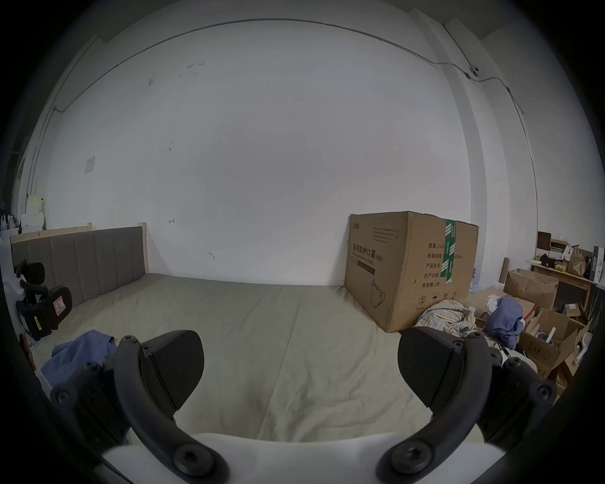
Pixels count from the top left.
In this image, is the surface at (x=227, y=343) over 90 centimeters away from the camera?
No
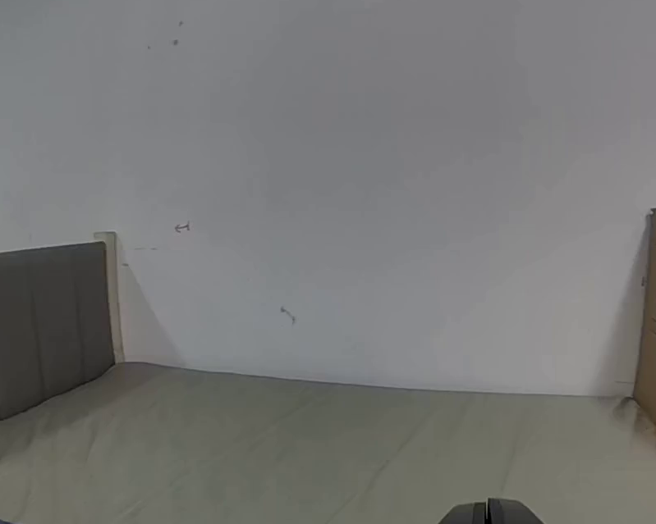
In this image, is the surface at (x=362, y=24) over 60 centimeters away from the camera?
Yes
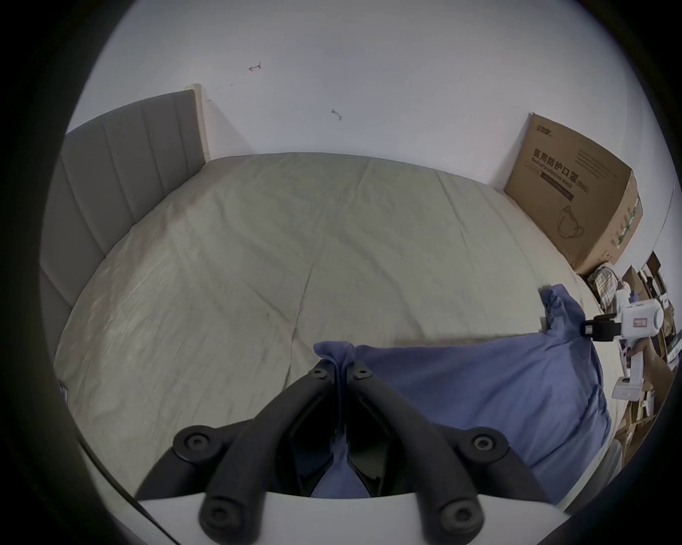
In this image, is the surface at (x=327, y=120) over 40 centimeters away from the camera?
Yes
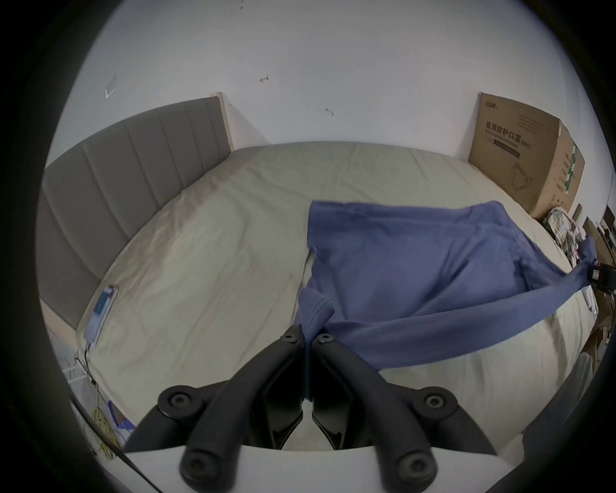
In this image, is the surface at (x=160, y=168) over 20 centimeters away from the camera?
Yes
